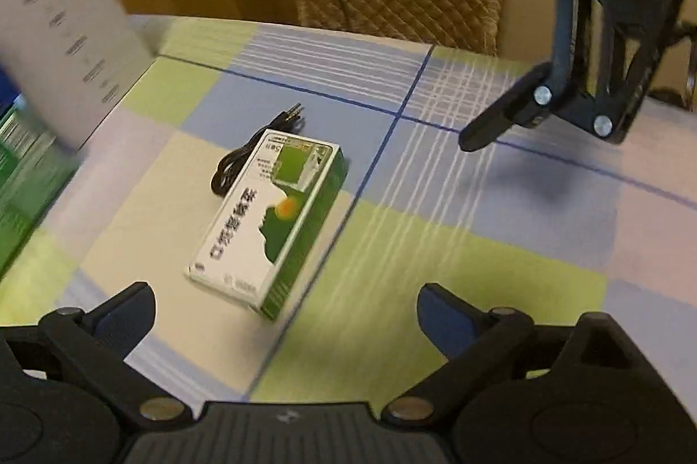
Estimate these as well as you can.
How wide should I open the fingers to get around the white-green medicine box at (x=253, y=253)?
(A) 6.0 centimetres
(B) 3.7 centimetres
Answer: (A) 6.0 centimetres
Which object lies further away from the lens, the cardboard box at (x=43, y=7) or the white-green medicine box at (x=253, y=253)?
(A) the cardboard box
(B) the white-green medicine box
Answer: (A) the cardboard box
